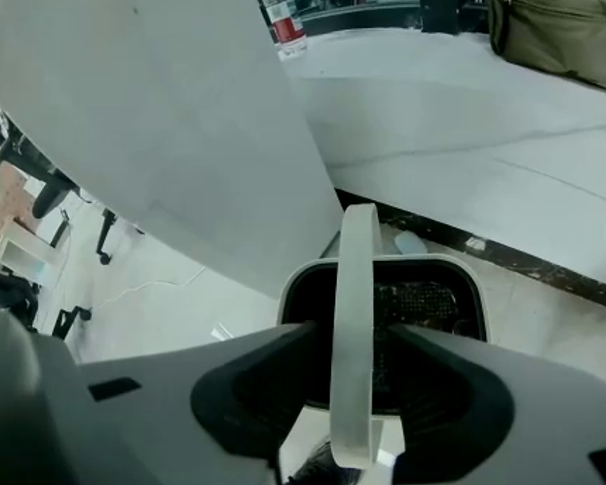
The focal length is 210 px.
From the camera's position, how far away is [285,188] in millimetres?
365

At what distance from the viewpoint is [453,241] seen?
40.0 cm

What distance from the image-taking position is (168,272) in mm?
857

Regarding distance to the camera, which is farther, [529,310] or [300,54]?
[300,54]

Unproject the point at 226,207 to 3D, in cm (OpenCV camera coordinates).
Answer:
(-10.9, -4.7, 29.8)

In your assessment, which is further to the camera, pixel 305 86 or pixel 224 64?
pixel 305 86

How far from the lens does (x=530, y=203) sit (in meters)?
0.201

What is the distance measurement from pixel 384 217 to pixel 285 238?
0.258 metres

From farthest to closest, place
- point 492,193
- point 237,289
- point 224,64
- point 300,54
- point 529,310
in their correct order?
point 237,289 > point 300,54 > point 529,310 > point 492,193 > point 224,64

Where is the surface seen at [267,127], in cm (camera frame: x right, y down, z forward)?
(-5.7, -16.2, 28.2)

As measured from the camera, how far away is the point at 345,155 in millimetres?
399

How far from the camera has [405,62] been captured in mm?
220

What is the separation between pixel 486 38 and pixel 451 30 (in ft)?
0.232

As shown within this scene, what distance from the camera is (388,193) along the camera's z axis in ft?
1.368

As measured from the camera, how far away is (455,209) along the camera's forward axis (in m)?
0.321

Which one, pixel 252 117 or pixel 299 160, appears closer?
pixel 252 117

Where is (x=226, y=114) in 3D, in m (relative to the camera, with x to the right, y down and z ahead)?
(-0.100, -0.151, 0.234)

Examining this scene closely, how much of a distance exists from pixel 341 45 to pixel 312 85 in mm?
164

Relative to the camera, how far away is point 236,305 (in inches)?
25.37

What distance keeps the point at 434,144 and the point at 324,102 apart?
0.197 m

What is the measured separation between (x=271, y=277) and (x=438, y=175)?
36.5cm

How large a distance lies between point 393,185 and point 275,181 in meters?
0.229

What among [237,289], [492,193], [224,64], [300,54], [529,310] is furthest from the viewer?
[237,289]
